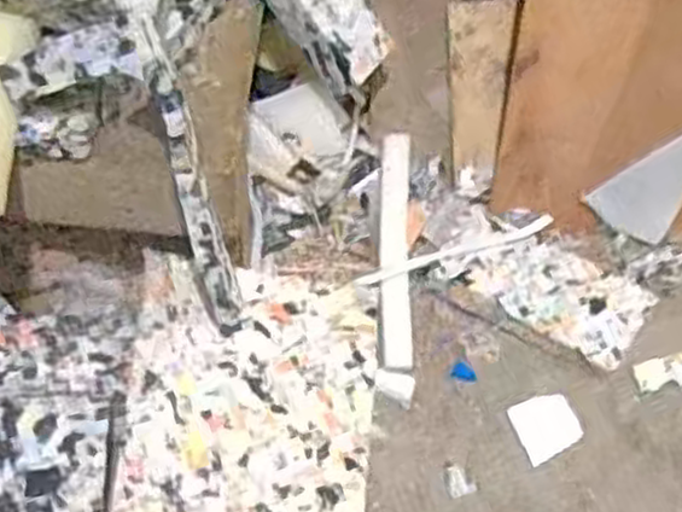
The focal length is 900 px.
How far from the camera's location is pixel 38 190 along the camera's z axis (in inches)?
30.47

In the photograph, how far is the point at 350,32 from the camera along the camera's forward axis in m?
0.902

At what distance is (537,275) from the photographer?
948mm

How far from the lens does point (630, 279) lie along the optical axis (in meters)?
0.982

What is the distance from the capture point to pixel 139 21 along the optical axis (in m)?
0.700

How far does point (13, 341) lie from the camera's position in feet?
2.587

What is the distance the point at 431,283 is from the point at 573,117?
230 mm

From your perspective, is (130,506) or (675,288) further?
(675,288)

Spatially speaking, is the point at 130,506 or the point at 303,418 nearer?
the point at 130,506

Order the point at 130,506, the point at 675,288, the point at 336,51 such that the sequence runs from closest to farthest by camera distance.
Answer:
the point at 130,506 < the point at 336,51 < the point at 675,288

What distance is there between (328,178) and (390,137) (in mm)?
85

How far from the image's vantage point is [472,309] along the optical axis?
939 millimetres

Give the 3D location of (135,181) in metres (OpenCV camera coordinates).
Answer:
(-0.177, -0.064, 0.774)

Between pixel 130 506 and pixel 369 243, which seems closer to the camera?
pixel 130 506

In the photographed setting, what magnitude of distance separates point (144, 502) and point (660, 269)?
1.990 ft

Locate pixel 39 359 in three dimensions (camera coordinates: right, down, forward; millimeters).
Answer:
(-267, 91, 785)

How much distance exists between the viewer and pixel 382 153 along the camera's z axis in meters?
1.018

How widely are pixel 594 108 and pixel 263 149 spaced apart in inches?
13.80

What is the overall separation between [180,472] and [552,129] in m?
0.528

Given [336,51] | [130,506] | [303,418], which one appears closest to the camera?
[130,506]

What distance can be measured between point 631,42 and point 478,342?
33.6 centimetres

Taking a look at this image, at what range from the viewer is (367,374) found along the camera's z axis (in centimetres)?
84.0

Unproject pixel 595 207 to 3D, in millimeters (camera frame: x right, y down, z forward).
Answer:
(280, -53, 1013)
